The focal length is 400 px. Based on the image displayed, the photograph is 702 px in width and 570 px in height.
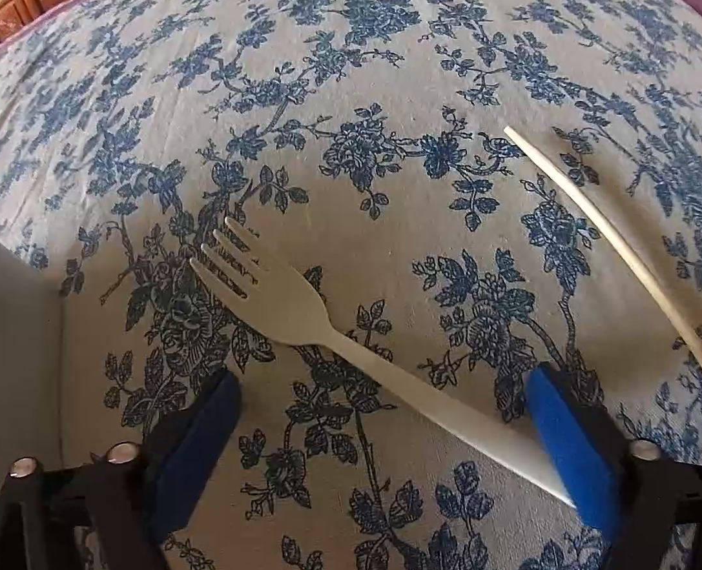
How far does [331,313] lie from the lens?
0.132 metres

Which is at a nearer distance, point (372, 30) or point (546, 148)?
point (546, 148)

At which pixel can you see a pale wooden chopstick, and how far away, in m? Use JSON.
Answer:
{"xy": [609, 233], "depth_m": 0.131}

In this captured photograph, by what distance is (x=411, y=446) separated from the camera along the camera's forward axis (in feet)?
0.368

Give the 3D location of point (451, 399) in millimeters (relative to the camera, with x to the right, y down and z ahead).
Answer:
(30, 36, 116)

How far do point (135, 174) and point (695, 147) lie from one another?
0.969ft

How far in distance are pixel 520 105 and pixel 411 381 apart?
137mm

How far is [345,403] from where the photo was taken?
120 millimetres

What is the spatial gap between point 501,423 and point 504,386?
0.012 metres

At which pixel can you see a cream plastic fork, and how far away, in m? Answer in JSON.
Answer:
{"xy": [320, 324], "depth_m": 0.128}

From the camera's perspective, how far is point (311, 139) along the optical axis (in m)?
0.162

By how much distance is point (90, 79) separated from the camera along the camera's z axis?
22.0 centimetres

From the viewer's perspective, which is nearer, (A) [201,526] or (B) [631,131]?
(A) [201,526]

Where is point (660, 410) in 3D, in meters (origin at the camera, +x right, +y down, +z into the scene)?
(0.107, 0.047, 0.103)

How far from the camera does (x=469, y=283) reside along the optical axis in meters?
0.131

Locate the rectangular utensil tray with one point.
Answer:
[7,333]

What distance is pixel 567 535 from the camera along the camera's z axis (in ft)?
0.305

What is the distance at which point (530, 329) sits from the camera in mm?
122

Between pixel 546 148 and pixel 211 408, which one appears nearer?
pixel 211 408

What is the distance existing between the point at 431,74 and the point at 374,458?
0.173 meters
